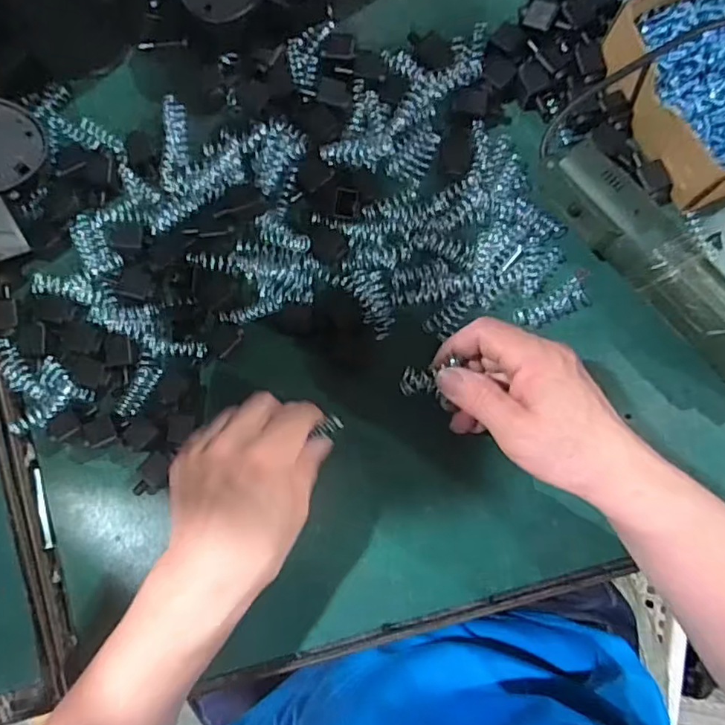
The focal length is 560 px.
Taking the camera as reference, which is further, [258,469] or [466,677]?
[466,677]

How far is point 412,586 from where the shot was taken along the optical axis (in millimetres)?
364

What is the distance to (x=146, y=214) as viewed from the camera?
40.9 centimetres

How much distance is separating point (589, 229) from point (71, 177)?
0.363 metres

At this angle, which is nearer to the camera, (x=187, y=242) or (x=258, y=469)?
(x=258, y=469)

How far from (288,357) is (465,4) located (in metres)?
0.297

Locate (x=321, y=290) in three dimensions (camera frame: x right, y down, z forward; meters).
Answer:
(-0.030, -0.048, 0.399)

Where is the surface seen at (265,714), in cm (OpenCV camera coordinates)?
(-7.8, 28.3, 41.9)

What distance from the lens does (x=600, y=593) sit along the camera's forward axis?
1.522 ft

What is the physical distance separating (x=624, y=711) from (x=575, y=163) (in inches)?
15.06

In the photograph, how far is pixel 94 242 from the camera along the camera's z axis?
15.86 inches

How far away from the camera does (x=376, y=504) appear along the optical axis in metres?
0.377

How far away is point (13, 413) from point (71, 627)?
6.16 inches

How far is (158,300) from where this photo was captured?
390 millimetres

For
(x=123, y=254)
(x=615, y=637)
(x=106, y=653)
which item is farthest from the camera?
(x=615, y=637)

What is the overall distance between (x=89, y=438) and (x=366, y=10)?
0.376m

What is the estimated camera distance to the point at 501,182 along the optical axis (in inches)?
16.57

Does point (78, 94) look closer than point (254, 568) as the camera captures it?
No

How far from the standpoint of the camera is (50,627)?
353 mm

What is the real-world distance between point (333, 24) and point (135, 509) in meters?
0.385

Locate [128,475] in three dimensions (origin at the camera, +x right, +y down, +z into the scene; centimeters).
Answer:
(-16.7, 8.1, 38.1)

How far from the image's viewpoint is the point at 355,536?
37.1 cm

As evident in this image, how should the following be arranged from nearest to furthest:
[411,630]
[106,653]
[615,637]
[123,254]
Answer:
[106,653], [411,630], [123,254], [615,637]
